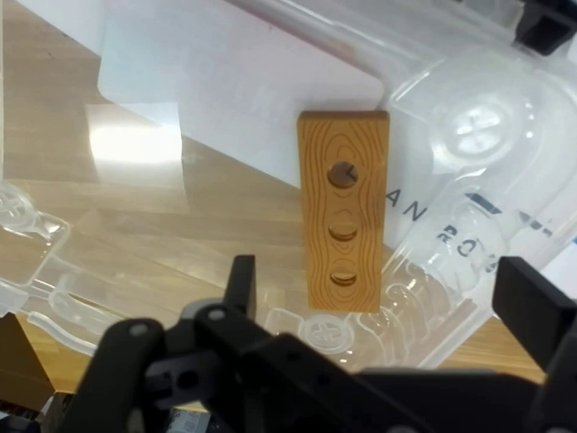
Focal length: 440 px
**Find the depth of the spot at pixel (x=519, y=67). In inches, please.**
6.7

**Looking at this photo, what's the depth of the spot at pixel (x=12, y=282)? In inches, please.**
10.2

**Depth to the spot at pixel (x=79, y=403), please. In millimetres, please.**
85

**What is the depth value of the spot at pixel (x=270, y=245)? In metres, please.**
0.252

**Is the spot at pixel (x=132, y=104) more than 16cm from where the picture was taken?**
Yes.

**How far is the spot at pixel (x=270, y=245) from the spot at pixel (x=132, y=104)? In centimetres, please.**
10.3

